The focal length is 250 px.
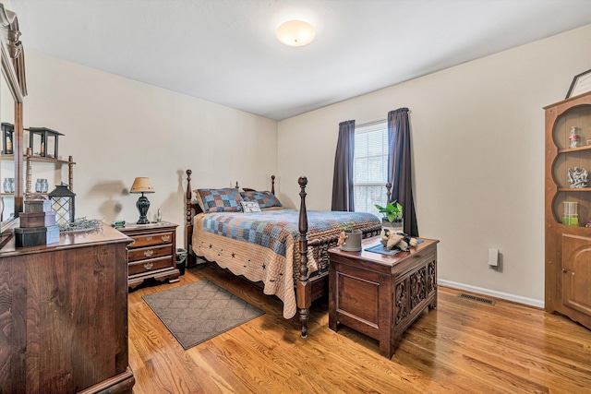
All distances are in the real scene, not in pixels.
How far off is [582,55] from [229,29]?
3.10 m

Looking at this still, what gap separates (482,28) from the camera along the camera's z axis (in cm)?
215

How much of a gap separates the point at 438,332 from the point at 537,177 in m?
1.81

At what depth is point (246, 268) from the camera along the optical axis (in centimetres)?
242

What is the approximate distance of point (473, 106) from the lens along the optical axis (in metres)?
2.70

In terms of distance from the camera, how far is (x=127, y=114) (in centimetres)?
312

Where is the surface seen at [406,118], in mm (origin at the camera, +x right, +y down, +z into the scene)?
(1417, -1000, 3121)

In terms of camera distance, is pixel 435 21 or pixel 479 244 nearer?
pixel 435 21

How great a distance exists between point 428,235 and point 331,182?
1.61 m

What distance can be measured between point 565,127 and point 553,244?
1.04 m

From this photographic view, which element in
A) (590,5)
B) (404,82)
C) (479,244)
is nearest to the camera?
(590,5)

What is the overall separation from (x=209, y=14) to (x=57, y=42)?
64.6 inches

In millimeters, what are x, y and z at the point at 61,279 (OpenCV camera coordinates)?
(-1118, 393, 1171)

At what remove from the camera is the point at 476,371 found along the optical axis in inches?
59.4

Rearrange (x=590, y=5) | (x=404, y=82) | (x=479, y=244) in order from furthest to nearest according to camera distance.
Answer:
(x=404, y=82), (x=479, y=244), (x=590, y=5)

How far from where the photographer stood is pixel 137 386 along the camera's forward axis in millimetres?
1402

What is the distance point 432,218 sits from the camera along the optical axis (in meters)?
3.01

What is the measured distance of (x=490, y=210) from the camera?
103 inches

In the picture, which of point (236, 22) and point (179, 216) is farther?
point (179, 216)

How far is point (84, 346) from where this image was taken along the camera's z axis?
4.05ft

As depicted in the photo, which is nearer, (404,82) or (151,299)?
(151,299)

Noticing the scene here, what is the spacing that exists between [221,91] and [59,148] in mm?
1981

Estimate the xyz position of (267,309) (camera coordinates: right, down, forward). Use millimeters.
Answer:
(-267, 1068, 2322)
